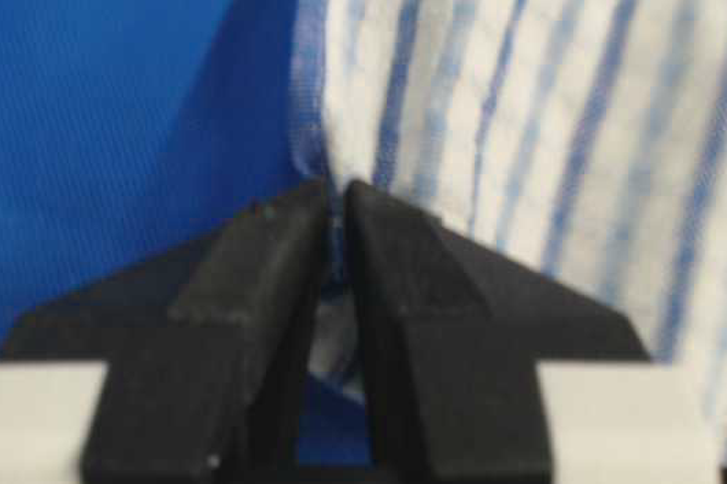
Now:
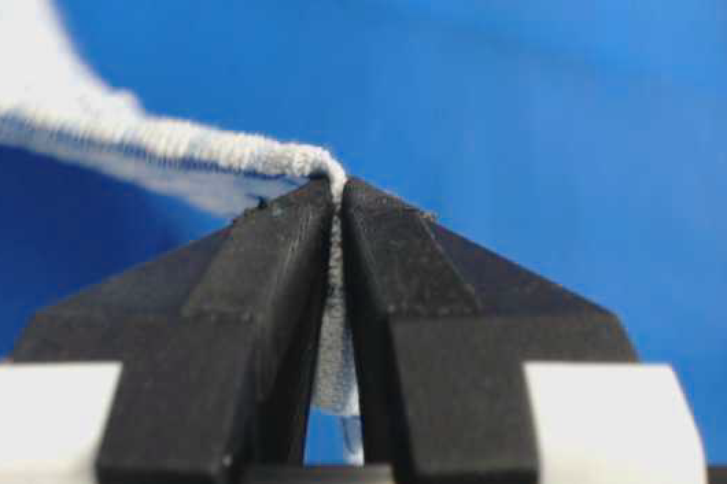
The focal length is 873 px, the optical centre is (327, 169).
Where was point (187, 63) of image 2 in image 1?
out of view
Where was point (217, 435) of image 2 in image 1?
on the gripper
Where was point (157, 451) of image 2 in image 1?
on the gripper
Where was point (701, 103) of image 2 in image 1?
out of view
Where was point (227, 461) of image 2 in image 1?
on the gripper
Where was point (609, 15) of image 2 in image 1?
out of view
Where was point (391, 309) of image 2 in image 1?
on the gripper
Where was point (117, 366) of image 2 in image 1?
on the gripper
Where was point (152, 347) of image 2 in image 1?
on the gripper
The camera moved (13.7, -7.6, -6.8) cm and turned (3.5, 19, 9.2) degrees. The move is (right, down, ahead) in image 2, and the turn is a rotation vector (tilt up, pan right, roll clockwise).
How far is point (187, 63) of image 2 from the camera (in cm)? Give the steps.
Same point in image 1: out of view, so can't triangulate
Depth by eye ≈ 34.2 cm
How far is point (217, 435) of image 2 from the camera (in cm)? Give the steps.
Same point in image 1: it moves with the camera, so can't triangulate
Depth by eye ≈ 7.4 cm
